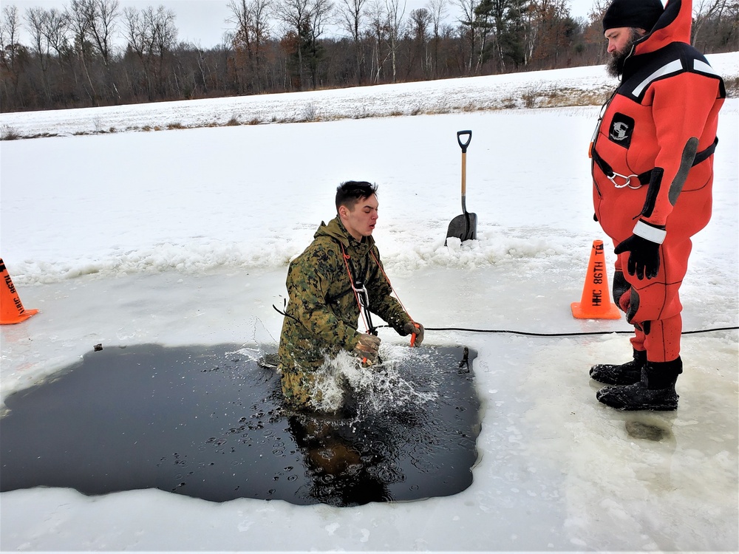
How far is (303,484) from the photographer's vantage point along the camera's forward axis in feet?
8.44

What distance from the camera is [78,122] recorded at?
87.2ft

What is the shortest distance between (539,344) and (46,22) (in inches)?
2477

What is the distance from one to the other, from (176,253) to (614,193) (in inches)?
205

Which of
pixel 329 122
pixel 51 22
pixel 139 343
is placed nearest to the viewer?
pixel 139 343

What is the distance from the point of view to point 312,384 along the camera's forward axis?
3.18 m

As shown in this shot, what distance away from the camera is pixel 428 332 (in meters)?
4.22

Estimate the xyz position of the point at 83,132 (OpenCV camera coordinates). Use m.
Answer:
(-13.96, -7.04, 24.62)

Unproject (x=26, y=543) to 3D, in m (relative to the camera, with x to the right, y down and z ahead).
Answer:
(-1.56, 1.21, 2.30)

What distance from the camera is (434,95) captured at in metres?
24.6

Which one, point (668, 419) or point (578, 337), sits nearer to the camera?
point (668, 419)

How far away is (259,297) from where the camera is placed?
203 inches

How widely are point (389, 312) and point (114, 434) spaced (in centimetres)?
187

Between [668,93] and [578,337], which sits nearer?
[668,93]

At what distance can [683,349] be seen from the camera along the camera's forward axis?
364 cm

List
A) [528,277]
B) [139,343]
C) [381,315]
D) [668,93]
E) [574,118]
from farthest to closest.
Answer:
1. [574,118]
2. [528,277]
3. [139,343]
4. [381,315]
5. [668,93]

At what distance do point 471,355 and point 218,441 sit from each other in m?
1.91

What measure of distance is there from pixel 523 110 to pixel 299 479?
20.8 m

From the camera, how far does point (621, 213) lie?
2.77 m

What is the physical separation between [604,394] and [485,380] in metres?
0.74

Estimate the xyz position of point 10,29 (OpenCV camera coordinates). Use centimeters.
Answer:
(-3499, -2411, 4925)

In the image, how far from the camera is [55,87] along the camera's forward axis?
48.4m
